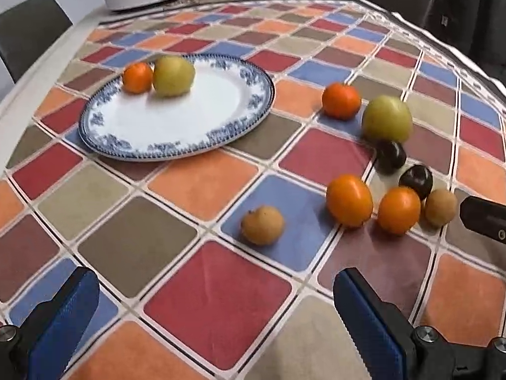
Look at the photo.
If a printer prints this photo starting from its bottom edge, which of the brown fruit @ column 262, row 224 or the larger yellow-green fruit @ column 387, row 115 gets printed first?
The brown fruit

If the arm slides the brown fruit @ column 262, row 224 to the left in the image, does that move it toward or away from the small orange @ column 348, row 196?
Away from

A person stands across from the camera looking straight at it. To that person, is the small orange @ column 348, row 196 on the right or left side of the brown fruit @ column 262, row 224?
Left

